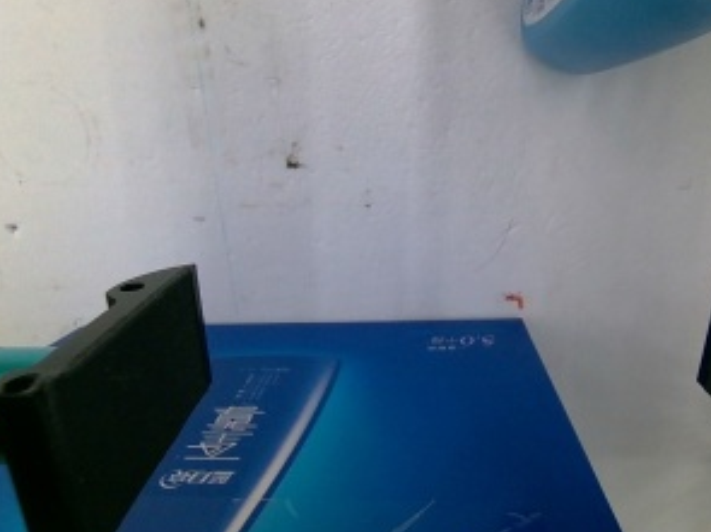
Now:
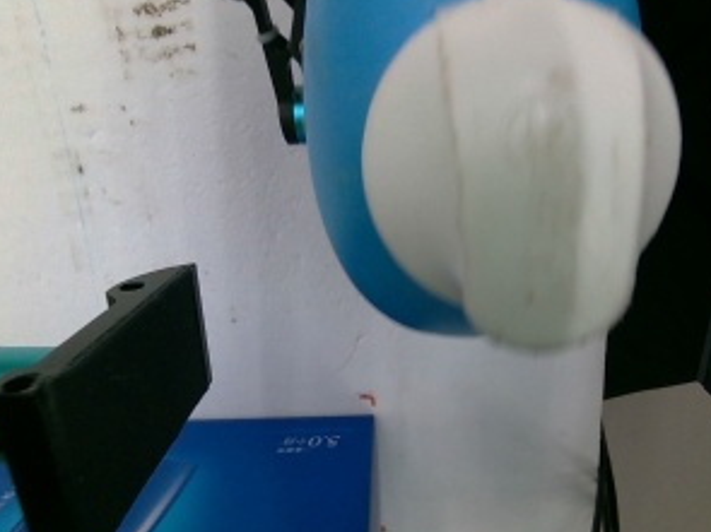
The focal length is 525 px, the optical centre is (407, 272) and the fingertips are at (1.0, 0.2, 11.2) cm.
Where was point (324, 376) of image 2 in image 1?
[467, 273]
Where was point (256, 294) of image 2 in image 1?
[396, 175]
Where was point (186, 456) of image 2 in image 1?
[327, 352]
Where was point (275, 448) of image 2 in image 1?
[425, 347]
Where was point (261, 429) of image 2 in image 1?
[399, 330]
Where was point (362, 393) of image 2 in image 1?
[509, 294]
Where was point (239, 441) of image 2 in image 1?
[379, 340]
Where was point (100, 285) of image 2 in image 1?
[218, 165]
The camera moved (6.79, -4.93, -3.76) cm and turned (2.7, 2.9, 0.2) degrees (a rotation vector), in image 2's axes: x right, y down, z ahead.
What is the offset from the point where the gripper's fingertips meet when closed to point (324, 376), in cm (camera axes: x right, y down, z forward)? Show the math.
Same point in image 1: (467, 273)
Lens distortion: small
With the camera's turn undone = (467, 273) rotated by (-2.7, -2.9, -0.2) degrees = (440, 298)
Disparity in x = 440 - 324 = 116 px
Pixels from centre = 440 - 407 = 33 px
Depth = (focal length · move right - pixels from centre · move ahead) / disparity = (525 · 6.79 - 33 · (-3.76)) / 116 = (3564.75 - (-124.08)) / 116 = 3688.83 / 116 = 31.8 cm
Right of the camera = (x - centre x) · depth / focal length = (324 - 407) · 31.8 / 525 = -5.0 cm
Down from the camera = (y - centre y) · depth / focal length = (376 - 272) · 31.8 / 525 = 6.3 cm
From the fingertips = (right, down, depth) - fingertips = (-5.0, 6.3, 31.8) - (1.0, 0.2, 11.2) = (-6.0, 6.1, 20.6) cm
Between the fingers? no
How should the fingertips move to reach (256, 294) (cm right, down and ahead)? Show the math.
Same point in image 1: (396, 175)
Lens distortion: small
With the camera's turn undone = (396, 175) rotated by (-2.7, -2.9, -0.2) degrees = (369, 200)
Disparity in x = 369 - 256 = 113 px
Pixels from centre = 369 - 407 = -38 px
Depth = (focal length · move right - pixels from centre · move ahead) / disparity = (525 · 6.79 - (-38) · (-3.76)) / 113 = (3564.75 - 142.88) / 113 = 3421.87 / 113 = 30.3 cm
Right of the camera = (x - centre x) · depth / focal length = (256 - 407) · 30.3 / 525 = -8.7 cm
Down from the camera = (y - centre y) · depth / focal length = (294 - 272) · 30.3 / 525 = 1.3 cm
From the fingertips = (right, down, depth) - fingertips = (-8.7, 1.3, 30.3) - (1.0, 0.2, 11.2) = (-9.7, 1.1, 19.1) cm
Between the fingers? no
